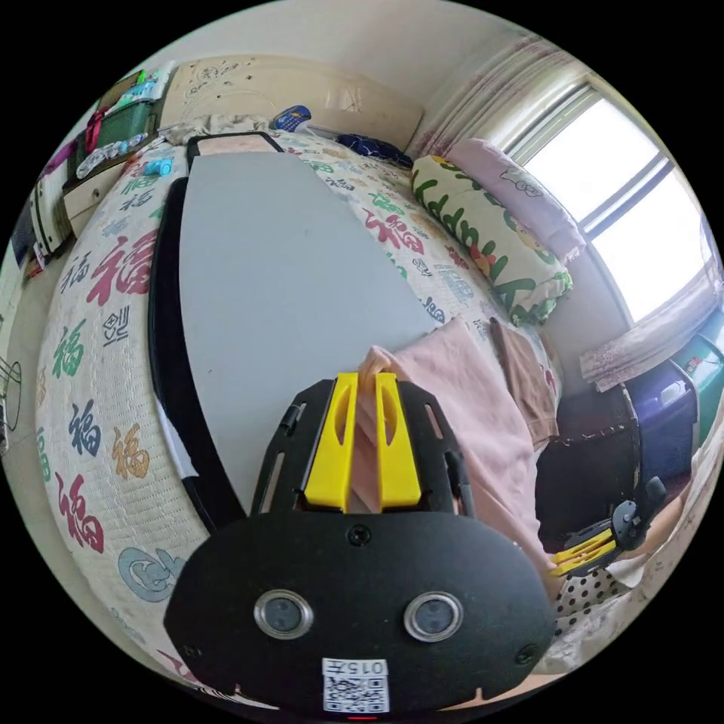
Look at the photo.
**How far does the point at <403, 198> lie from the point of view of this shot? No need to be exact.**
88 cm

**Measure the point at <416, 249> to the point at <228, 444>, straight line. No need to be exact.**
73 cm

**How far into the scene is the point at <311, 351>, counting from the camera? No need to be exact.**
32 cm

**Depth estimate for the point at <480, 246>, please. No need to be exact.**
79 cm

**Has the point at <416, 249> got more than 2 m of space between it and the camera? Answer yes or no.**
no

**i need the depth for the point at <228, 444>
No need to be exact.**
22 cm

